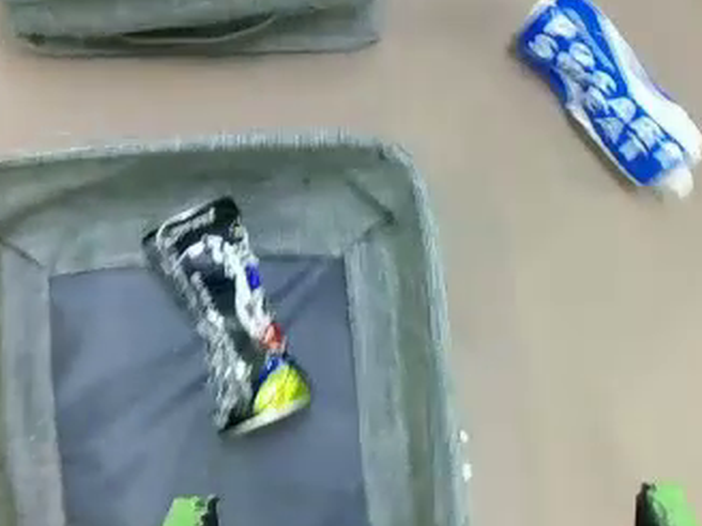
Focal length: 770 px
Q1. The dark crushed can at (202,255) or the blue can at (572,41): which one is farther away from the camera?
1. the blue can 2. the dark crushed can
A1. 1.

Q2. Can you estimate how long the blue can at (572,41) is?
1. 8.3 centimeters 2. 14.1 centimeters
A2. 2.

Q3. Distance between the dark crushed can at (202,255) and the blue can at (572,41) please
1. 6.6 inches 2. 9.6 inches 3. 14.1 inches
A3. 2.

